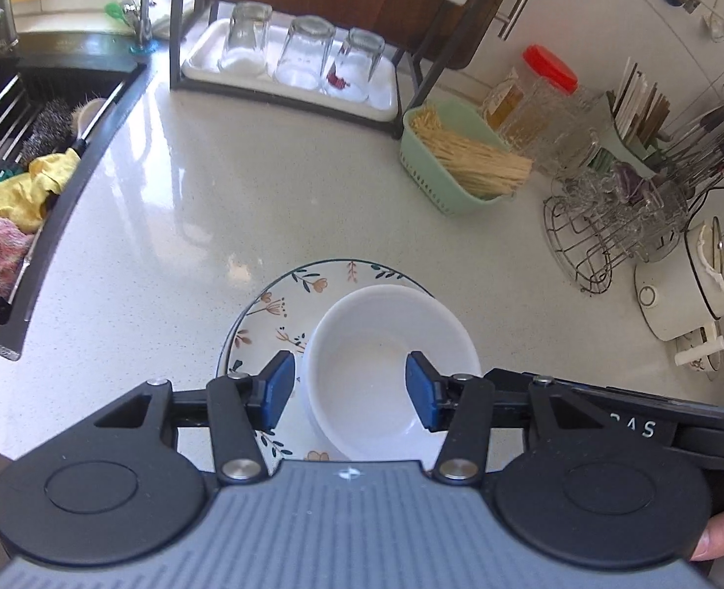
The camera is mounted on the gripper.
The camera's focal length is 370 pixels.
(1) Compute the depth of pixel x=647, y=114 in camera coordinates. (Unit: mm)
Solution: Roughly 432 mm from the viewpoint.
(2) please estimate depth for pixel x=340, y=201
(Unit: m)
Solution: It's about 0.367 m away.
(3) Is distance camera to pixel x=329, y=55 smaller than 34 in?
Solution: Yes.
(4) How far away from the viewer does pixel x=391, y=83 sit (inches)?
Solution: It's about 17.6 in away.
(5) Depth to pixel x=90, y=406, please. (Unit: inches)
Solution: Its depth is about 8.3 in.
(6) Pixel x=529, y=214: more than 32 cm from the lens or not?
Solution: Yes.
